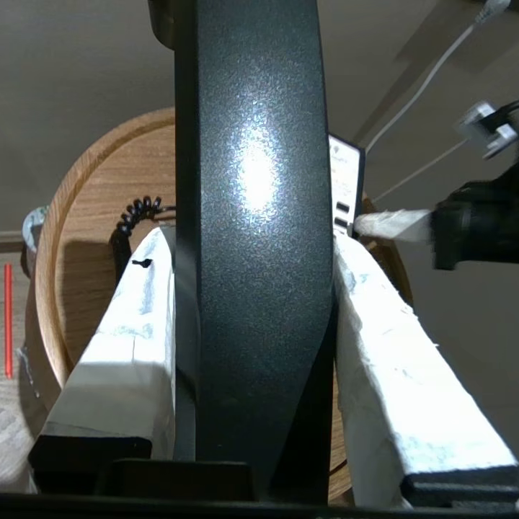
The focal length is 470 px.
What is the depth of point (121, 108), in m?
0.610
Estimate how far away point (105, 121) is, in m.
0.630
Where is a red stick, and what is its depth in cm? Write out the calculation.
Position in the image: (8, 267)
Edge pixels: (8, 263), (8, 378)
Size in pixels = 378 - 263 = 115 px
Actual size: about 24.1 cm
Depth = focal length * actual size / size in pixels = 470 * 24.1 / 115 = 98.5 cm
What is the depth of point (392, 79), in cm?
66.4
